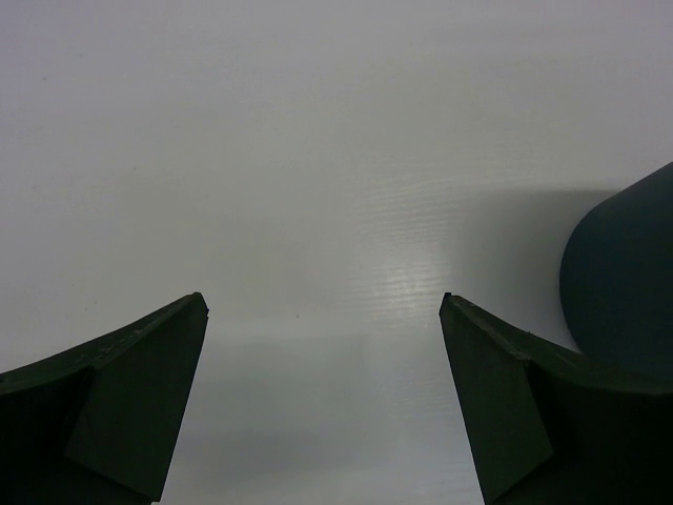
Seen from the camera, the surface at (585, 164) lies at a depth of 310 mm.
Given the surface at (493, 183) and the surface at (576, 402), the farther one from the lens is the surface at (493, 183).
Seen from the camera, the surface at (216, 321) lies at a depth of 281 mm.
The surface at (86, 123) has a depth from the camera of 306 mm.
